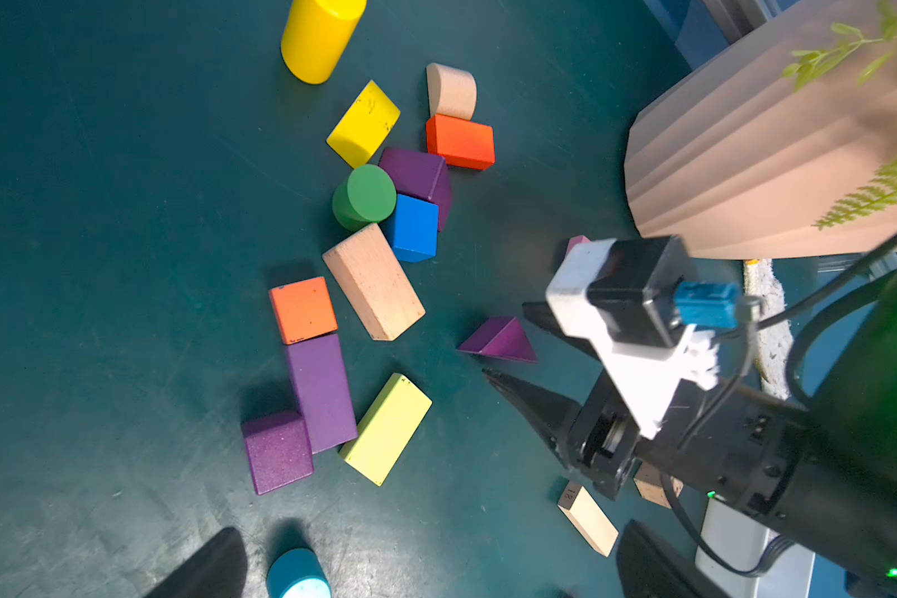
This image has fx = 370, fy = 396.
Projected onto the approach axis, the distance from the fingertips to the purple cube at (315, 357) comes to 0.118 m.
To bring the tool in line with the purple cube at (315, 357), nudge it left.
